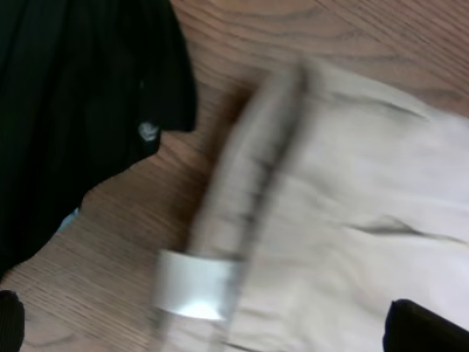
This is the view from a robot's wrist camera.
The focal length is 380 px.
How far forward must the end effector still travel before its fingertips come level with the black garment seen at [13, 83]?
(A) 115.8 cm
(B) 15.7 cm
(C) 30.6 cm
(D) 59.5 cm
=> B
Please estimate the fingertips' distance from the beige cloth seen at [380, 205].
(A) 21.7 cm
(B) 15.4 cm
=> A
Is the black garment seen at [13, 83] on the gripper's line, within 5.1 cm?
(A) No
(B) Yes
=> A
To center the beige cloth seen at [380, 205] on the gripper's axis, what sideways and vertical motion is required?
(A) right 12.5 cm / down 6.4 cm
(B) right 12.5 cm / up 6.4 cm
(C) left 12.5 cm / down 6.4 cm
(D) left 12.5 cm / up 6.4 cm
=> A
